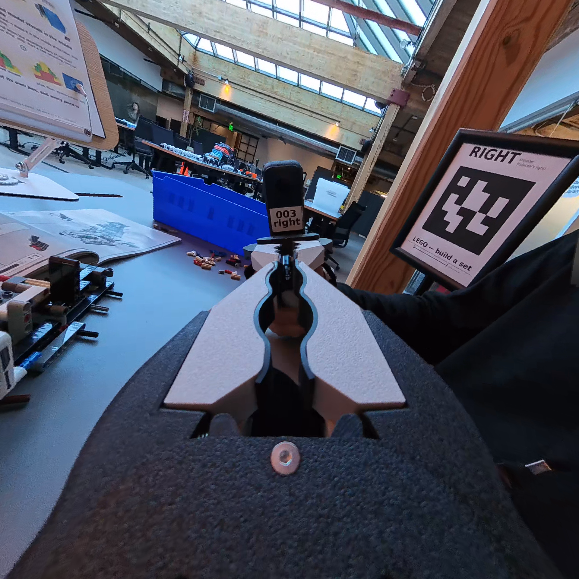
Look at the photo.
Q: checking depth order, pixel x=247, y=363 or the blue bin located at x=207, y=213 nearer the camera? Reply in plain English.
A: Looking at pixel x=247, y=363 and the blue bin located at x=207, y=213, the camera sits closer to pixel x=247, y=363.
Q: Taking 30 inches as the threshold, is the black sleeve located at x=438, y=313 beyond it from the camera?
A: No.
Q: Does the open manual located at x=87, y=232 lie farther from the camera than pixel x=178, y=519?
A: Yes.
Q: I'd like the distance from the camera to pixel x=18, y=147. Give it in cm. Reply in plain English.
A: Looking through the camera, pixel x=18, y=147 is about 329.7 centimeters away.
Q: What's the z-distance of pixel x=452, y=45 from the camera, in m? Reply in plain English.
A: Pixel x=452, y=45 is at a depth of 3.392 meters.
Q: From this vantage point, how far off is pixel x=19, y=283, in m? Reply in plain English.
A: The estimated depth of pixel x=19, y=283 from the camera is 0.176 meters.
